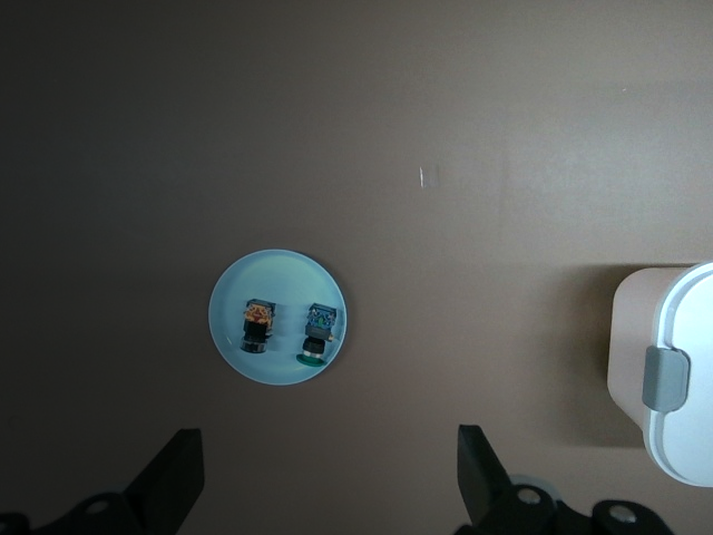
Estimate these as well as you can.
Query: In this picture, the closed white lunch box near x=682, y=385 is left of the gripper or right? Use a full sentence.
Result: With the gripper as reference, the closed white lunch box near x=682, y=385 sits to the right.
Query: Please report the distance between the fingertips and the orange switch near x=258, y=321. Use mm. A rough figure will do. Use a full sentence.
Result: Measured from the fingertips, the orange switch near x=258, y=321 is 413 millimetres away.
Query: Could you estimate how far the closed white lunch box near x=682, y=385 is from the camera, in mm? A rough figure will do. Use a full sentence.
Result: Measured from the camera, the closed white lunch box near x=682, y=385 is 425 millimetres away.
